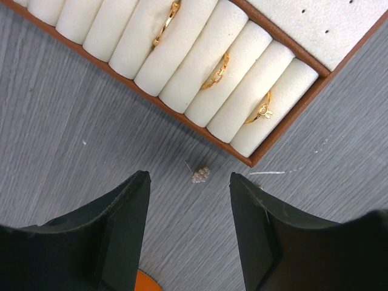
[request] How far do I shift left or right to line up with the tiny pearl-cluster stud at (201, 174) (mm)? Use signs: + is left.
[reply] -8
